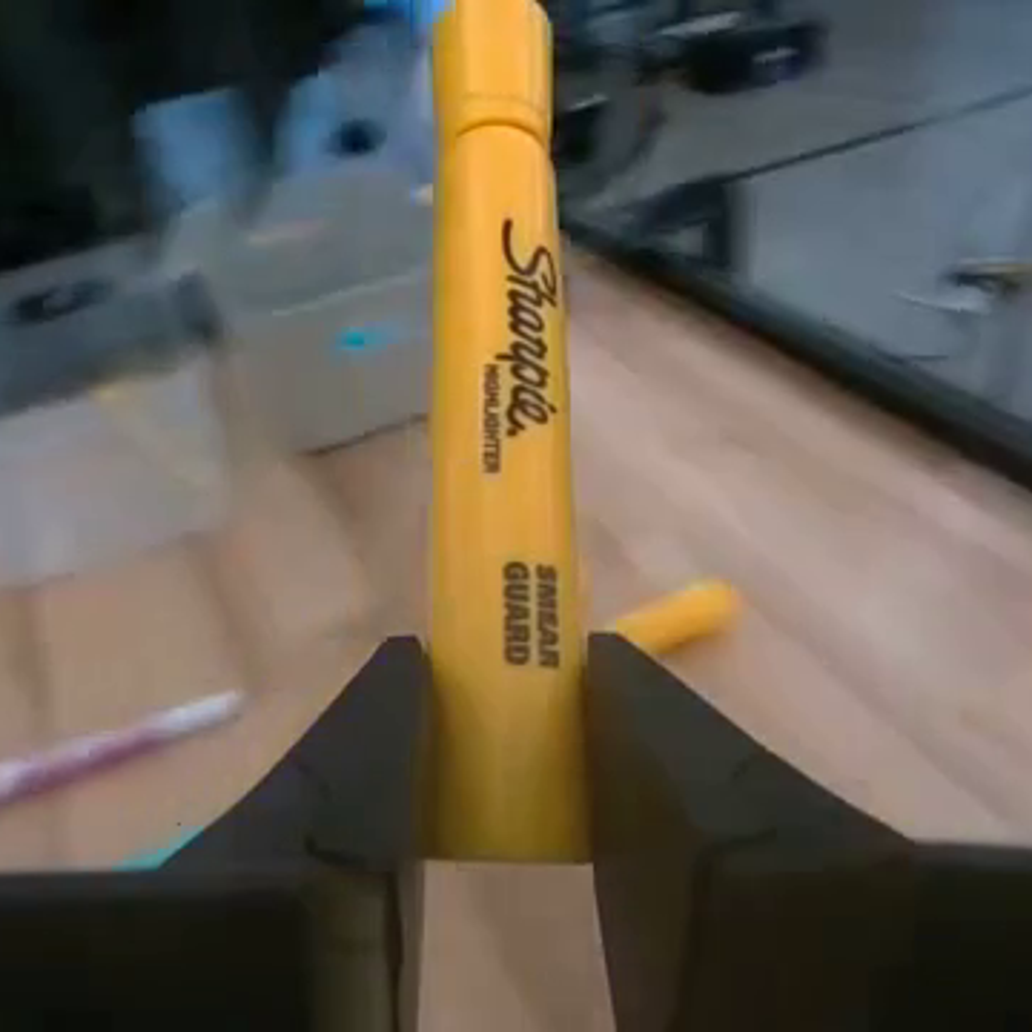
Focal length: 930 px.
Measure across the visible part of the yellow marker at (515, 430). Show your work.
Physical size ~ 1.7 cm
Opposite edges: (431, 430), (566, 430)
Size in pixels = 566 - 431 = 135 px
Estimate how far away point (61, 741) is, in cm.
34.1
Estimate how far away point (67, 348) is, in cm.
55.9
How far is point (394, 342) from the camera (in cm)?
45.2
